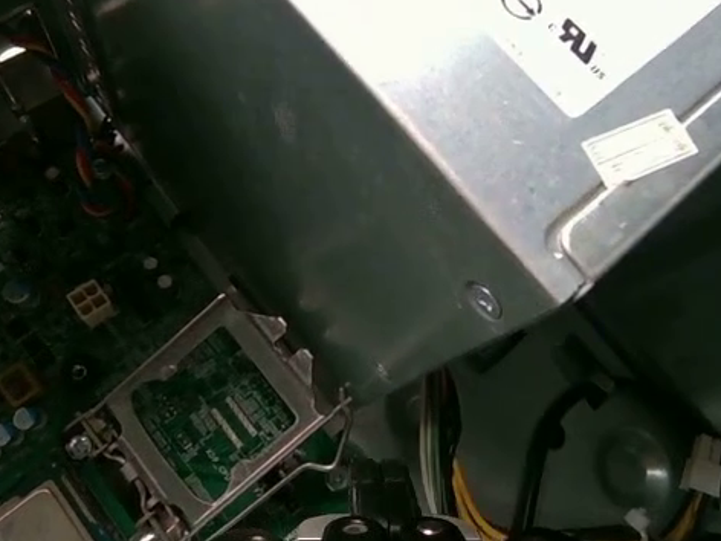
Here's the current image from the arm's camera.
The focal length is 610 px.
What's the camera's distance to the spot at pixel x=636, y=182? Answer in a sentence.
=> I'd say 7.1 centimeters.
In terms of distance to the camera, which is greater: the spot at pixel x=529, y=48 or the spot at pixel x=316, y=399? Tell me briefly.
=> Looks like the spot at pixel x=316, y=399.
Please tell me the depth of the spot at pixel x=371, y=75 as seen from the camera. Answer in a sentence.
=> Its depth is about 6.9 centimeters.
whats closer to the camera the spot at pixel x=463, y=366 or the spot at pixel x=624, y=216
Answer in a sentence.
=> I'd say the spot at pixel x=624, y=216.
